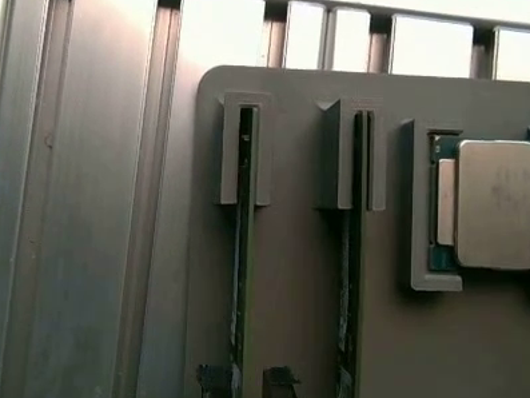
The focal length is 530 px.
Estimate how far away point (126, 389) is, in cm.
18.9
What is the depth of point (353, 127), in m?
0.17
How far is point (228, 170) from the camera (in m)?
0.17
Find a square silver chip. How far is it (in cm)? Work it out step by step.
Pixel: (511, 182)
Edges: (511, 142), (511, 270)
Apparent span = 270 - 142 = 128 px
Physical span ≈ 4.3 cm
Distance from the camera = focal length × physical span / apparent span = 530 × 4.3 / 128 = 17.8 cm
